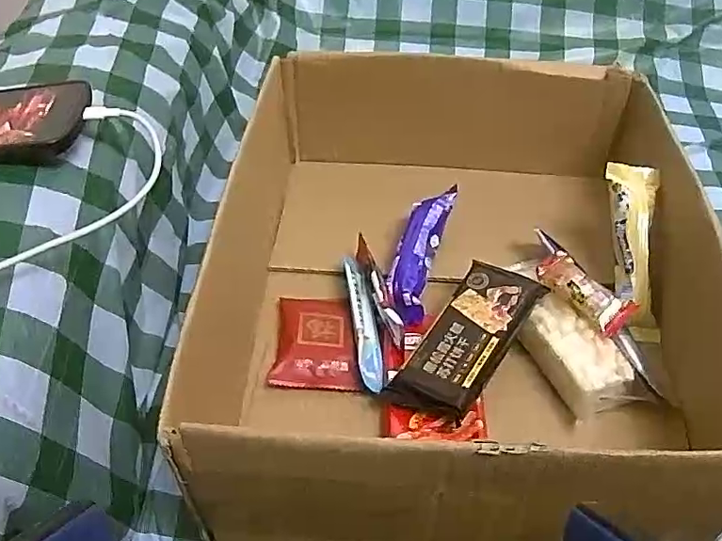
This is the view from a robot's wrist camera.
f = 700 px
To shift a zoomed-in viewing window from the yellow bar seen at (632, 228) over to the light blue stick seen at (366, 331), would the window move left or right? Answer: left
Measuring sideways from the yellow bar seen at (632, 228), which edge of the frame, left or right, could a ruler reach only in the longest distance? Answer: left
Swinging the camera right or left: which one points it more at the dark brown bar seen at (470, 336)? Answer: right
